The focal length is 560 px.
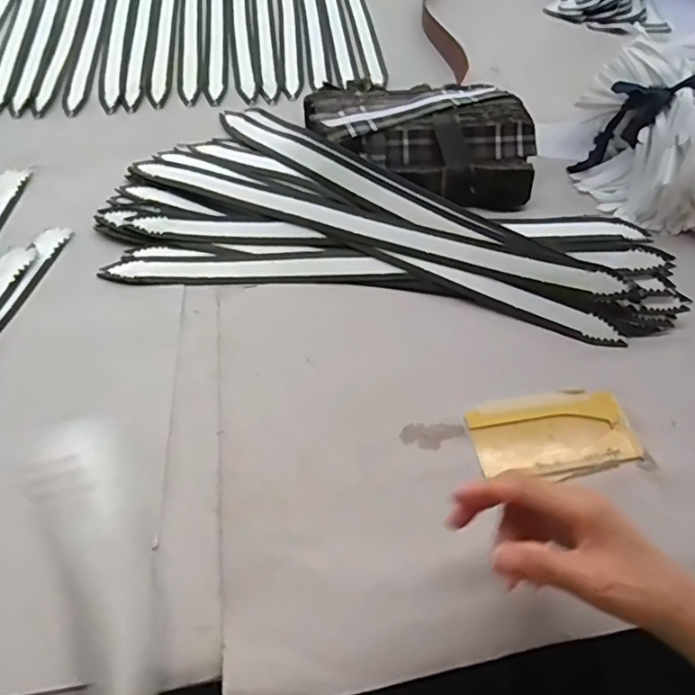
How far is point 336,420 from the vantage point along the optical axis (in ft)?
1.612

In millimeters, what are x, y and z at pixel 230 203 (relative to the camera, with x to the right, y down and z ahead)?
(-131, -163, 628)

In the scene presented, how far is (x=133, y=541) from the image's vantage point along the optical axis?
25.4 centimetres

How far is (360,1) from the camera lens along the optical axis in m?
0.988

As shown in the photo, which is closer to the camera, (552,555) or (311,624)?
(552,555)

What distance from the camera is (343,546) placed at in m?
0.420

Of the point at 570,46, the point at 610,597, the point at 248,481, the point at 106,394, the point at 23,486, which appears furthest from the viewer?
the point at 570,46

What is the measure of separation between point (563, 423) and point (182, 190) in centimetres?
47.8

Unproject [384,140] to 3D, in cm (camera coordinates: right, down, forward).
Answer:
(4.4, -24.1, 63.4)

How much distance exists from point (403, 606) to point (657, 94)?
2.016ft

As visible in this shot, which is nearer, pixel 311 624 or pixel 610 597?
pixel 610 597

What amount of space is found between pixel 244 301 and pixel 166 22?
0.653 m

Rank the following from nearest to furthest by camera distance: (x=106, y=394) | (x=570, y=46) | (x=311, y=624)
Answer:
(x=311, y=624), (x=106, y=394), (x=570, y=46)

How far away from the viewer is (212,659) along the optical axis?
0.384 metres

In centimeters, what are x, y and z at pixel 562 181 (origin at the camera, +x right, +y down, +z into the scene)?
(27.3, -21.1, 67.7)

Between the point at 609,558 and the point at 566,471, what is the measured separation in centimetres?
14.7

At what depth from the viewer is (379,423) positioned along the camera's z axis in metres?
0.492

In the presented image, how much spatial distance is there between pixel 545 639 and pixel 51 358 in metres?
0.474

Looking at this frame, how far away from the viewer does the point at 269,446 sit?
0.474m

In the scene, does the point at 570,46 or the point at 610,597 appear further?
the point at 570,46

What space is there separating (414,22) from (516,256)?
2.066 feet

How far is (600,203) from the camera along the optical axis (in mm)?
661

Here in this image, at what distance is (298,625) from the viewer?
15.44 inches
